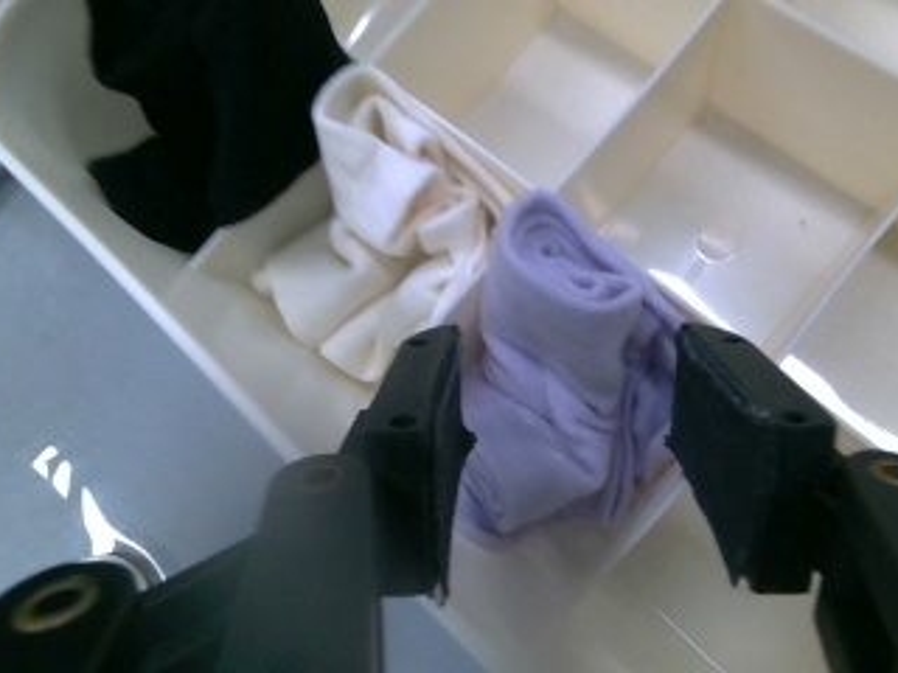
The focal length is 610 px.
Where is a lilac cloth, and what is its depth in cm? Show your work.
Position in the image: (568, 385)
Edge pixels: (558, 512), (583, 221)
Span in pixels = √((583 - 558)² + (512 - 221)²) = 292 px
Actual span ≈ 6.1 cm
Distance from the camera = focal length × actual span / span in pixels = 610 × 6.1 / 292 = 12.7 cm
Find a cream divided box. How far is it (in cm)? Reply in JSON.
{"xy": [832, 155], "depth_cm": 15.4}
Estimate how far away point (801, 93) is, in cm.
14.3
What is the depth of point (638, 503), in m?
0.131
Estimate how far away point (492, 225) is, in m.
0.147
